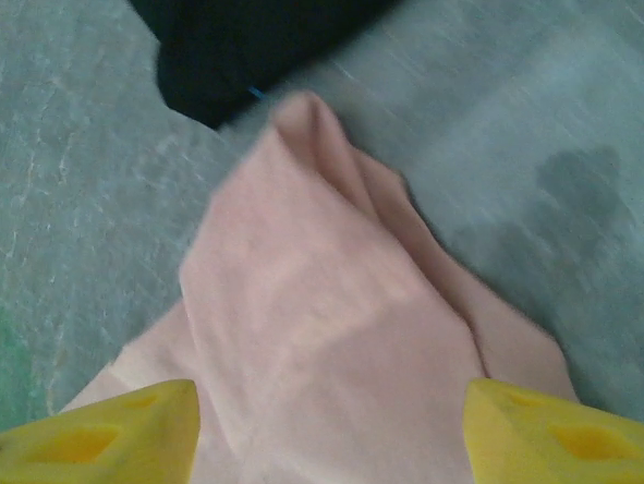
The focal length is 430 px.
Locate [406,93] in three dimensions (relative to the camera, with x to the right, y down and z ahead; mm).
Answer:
(37, -65, 185)

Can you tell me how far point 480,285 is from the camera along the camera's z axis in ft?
0.586

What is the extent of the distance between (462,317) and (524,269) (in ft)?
0.105

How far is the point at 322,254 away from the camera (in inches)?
7.40

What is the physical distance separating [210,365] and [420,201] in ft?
0.468

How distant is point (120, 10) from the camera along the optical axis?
0.882ft

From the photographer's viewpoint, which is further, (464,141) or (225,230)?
(225,230)

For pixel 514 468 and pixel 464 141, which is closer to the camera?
pixel 514 468

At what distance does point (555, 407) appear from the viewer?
7.5cm

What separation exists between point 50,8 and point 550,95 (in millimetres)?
337

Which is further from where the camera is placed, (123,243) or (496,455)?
(123,243)

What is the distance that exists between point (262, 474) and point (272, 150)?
170mm

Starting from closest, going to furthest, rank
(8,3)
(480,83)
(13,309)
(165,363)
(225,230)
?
(480,83), (225,230), (165,363), (8,3), (13,309)

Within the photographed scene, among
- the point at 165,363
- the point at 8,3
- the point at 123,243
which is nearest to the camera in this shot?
the point at 165,363

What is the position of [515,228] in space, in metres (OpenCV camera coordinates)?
(0.079, -0.006, 0.171)

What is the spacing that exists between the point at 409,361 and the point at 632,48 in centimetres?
14.4

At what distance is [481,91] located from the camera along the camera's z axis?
0.559 ft

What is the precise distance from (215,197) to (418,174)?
104 mm

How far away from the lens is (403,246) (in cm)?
19.1

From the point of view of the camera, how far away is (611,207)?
0.153m

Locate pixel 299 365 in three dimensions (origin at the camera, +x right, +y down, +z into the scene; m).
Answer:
(-0.011, 0.060, 0.207)

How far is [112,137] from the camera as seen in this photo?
28.9 centimetres

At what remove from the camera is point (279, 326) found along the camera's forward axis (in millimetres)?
208
